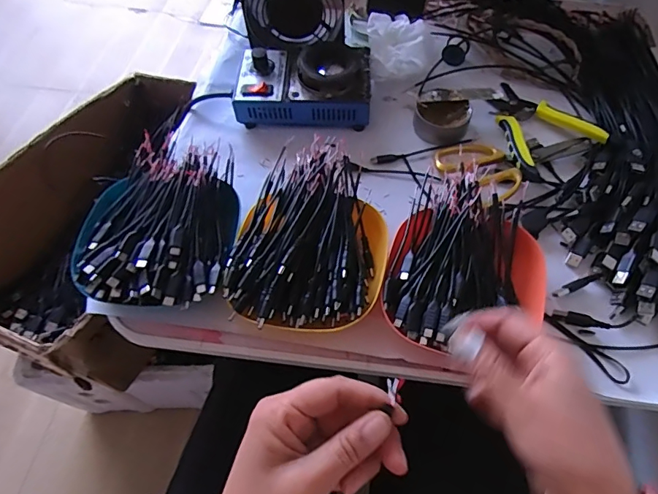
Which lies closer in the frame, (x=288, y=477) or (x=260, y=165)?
(x=288, y=477)

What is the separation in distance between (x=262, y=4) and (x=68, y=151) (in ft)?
1.213

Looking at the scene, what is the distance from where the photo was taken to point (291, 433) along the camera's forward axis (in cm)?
26.5

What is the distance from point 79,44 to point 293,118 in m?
1.236

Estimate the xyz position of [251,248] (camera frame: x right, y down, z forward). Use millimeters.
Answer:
(-67, 1, 410)

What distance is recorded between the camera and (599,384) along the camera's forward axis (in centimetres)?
36.5

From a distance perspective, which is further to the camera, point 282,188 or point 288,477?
point 282,188

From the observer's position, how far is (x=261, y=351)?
410 mm

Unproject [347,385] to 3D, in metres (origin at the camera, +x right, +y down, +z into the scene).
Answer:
(0.011, 0.082, 0.274)

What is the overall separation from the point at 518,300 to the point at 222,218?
277 millimetres

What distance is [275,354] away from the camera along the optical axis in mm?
407

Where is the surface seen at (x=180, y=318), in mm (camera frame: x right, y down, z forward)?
(-129, 62, 414)

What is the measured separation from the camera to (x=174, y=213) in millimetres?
432

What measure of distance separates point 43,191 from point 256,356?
495 mm

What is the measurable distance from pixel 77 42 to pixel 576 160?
149.2 centimetres

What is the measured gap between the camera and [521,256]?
398 mm

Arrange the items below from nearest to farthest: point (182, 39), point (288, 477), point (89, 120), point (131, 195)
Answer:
point (288, 477)
point (131, 195)
point (89, 120)
point (182, 39)

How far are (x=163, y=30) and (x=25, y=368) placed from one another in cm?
113.3

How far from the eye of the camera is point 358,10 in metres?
0.618

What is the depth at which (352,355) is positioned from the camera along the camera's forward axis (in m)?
0.397

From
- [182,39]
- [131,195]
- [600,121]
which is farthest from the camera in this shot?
[182,39]

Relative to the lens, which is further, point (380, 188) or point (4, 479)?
point (4, 479)

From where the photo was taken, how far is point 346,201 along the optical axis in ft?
1.421
